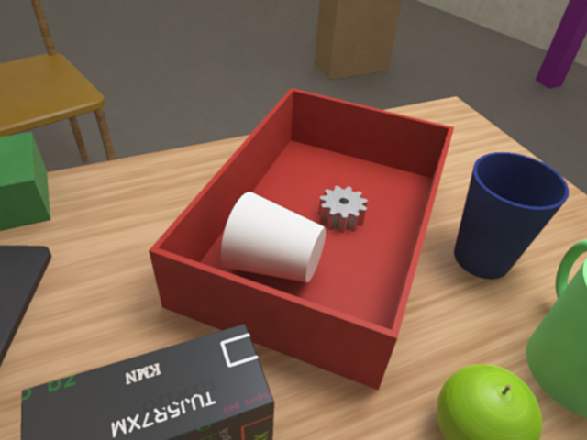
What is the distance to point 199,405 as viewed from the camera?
284mm

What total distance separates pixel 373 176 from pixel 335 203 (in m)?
0.101

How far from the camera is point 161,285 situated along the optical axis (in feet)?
1.290

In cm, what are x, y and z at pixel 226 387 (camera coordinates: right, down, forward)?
(-4.2, 10.5, 29.3)

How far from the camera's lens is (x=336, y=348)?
355 mm

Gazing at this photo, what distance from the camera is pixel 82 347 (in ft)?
1.263

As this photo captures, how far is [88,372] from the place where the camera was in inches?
11.64

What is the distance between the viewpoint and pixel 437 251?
0.486 m

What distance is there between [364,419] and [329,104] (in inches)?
14.12

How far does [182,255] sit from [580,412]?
0.347m

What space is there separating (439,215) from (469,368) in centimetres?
23.0

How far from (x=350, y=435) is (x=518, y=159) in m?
0.292

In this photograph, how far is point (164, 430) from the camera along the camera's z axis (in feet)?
0.892

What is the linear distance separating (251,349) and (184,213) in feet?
0.469

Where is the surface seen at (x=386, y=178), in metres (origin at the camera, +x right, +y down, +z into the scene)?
(0.114, -0.051, 0.568)

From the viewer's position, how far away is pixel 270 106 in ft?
7.744

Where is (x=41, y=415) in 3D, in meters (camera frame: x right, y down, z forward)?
(-0.148, 0.115, 0.275)

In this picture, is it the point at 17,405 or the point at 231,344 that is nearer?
the point at 231,344

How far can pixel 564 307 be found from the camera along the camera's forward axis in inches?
13.70
